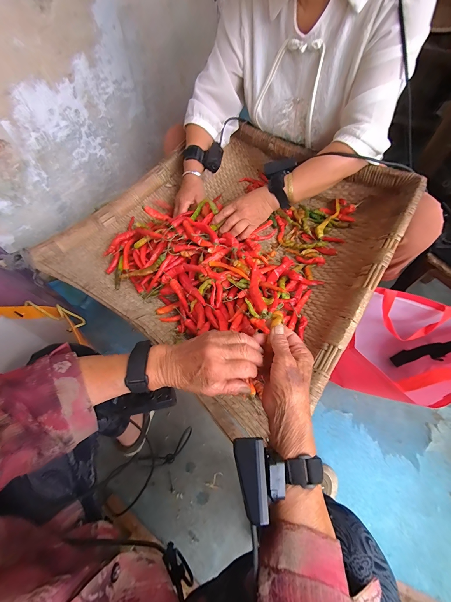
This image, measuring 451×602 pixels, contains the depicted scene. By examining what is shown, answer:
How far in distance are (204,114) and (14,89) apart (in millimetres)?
403

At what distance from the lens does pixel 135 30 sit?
2.377 feet

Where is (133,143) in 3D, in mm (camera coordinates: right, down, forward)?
(-330, -561, 888)

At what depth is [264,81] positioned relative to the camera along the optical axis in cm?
57.1

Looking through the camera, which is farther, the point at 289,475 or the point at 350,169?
the point at 350,169

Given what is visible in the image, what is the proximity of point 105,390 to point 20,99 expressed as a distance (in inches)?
26.17

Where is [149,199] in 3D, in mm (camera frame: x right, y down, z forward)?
(-200, -268, 655)

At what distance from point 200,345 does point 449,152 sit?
1.517 metres

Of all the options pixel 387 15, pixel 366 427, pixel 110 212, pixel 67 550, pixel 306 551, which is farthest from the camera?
pixel 366 427

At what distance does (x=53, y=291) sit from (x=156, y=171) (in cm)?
46.7

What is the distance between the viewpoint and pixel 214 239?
516 mm

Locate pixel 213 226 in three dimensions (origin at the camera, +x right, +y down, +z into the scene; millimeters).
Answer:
(-27, -169, 567)

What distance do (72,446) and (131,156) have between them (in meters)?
0.928

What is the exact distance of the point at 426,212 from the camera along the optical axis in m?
0.521

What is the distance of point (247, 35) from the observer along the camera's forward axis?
52.6 cm

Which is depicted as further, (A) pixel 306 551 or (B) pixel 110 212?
(B) pixel 110 212

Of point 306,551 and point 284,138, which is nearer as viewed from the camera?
point 306,551

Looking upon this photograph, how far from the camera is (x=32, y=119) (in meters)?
0.574

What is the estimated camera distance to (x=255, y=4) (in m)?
0.494

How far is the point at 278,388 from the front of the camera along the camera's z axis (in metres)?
0.287

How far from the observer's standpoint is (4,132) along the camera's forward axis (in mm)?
542

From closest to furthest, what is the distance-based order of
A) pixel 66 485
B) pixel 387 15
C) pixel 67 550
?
pixel 67 550 < pixel 66 485 < pixel 387 15

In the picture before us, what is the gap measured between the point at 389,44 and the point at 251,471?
2.251 ft
